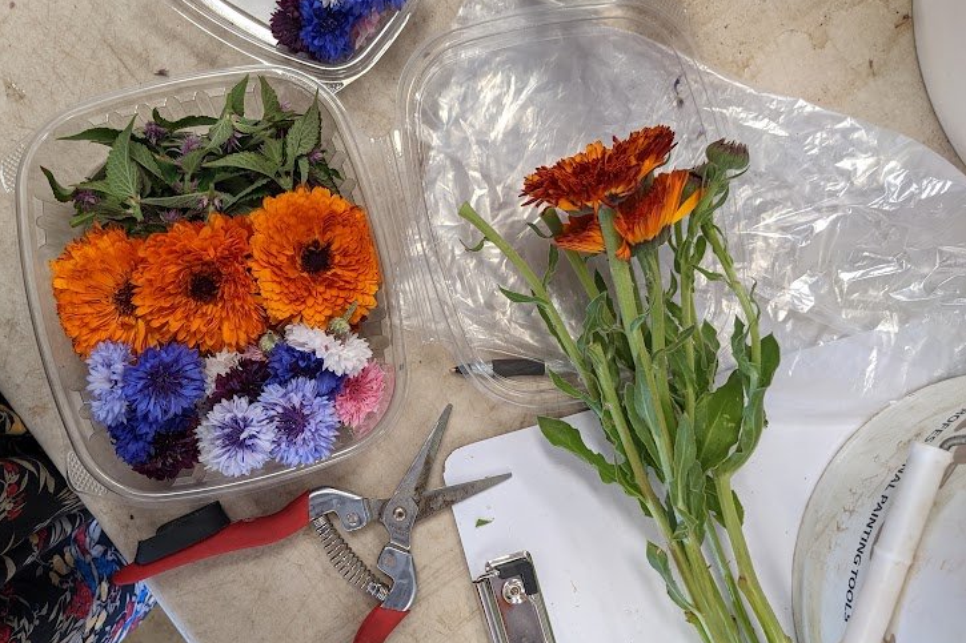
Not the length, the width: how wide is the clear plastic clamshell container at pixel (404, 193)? about 7.6 inches
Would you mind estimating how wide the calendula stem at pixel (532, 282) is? about 0.2 inches
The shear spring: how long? about 2.0 inches
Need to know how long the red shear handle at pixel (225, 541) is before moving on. about 3.7 inches
